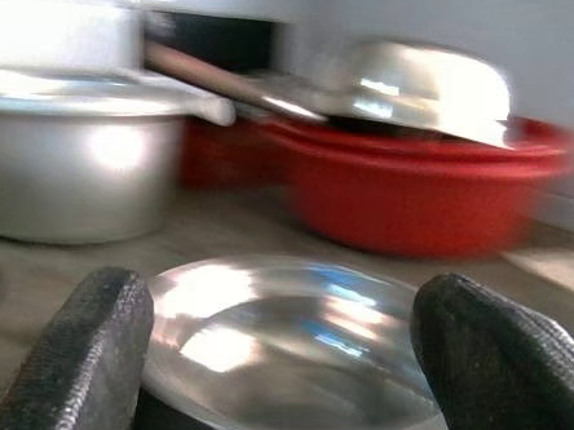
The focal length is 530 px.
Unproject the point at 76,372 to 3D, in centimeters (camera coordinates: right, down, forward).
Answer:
(-2.5, 1.9, 6.0)

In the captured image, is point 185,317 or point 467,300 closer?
point 467,300

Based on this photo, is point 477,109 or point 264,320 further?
point 477,109

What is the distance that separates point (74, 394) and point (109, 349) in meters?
0.011

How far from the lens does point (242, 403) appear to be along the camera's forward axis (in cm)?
24.2

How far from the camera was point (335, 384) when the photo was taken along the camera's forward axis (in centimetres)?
25.3

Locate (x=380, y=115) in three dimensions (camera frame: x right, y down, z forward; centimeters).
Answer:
(7.5, -8.0, 43.6)

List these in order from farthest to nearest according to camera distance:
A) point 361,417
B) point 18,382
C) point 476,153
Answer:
point 476,153, point 361,417, point 18,382

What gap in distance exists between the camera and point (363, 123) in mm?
437

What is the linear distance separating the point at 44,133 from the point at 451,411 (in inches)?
14.16

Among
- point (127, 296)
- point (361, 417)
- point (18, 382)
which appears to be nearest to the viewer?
point (18, 382)

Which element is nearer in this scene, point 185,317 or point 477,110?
point 185,317

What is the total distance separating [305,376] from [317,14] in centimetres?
74.1

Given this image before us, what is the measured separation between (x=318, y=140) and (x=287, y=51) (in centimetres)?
50.8

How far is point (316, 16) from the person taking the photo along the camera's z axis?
87.9cm

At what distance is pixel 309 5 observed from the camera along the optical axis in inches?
34.90

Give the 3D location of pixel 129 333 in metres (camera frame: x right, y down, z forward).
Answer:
(-0.024, 0.019, 0.079)

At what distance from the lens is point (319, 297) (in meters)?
0.277

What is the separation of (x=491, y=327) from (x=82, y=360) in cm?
5.8

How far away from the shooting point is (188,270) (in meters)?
0.256

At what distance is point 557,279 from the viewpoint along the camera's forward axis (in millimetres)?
446

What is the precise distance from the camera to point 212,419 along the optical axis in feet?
0.551

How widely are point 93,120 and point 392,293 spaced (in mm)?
249
